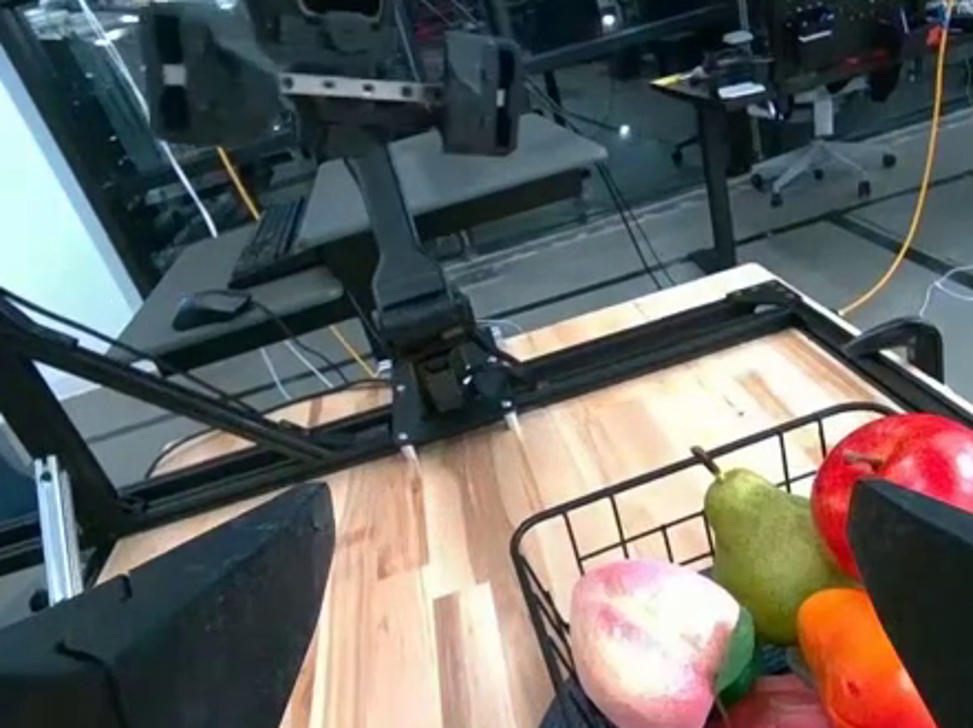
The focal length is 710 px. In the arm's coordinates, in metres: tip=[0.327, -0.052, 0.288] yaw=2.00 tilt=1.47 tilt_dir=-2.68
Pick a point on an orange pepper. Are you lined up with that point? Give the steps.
Orange pepper: at (877, 709)
Where the gripper would land if it went straight down: below the image
Offset right in the image ≈ 0.074 m
Offset up in the image ≈ 0.088 m
Image right, in the arm's axes = (cos(yaw), sin(yaw)) = (cos(2.00), sin(2.00)) = (-0.416, 0.909)
Image up, in the arm's axes = (-sin(yaw), cos(yaw)) = (-0.909, -0.416)
Move = offset right × image right + offset up × image up = 0.074 × (-0.416, 0.909) + 0.088 × (-0.909, -0.416) = (-0.111, 0.031) m
Goal = tip + move = (0.327, -0.052) + (-0.111, 0.031) = (0.216, -0.021) m
Length of the move = √((-0.111)² + 0.031²) = 0.115 m
Lined up (within 0.02 m)? 0.115 ≥ 0.02, so no
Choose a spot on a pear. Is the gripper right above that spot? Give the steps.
Pear: at (773, 565)
Where the gripper would land if it went straight down: below the image
Offset right in the image ≈ 0.063 m
Offset up in the image ≈ 0.178 m
Image right, in the arm's axes = (cos(yaw), sin(yaw)) = (cos(2.00), sin(2.00)) = (-0.416, 0.909)
Image up, in the arm's axes = (-sin(yaw), cos(yaw)) = (-0.909, -0.416)
Move = offset right × image right + offset up × image up = 0.063 × (-0.416, 0.909) + 0.178 × (-0.909, -0.416) = (-0.188, -0.017) m
Goal = tip + move = (0.327, -0.052) + (-0.188, -0.017) = (0.139, -0.069) m
Length of the move = √((-0.188)² + (-0.017)²) = 0.189 m
Lined up (within 0.02 m)? 0.189 ≥ 0.02, so no
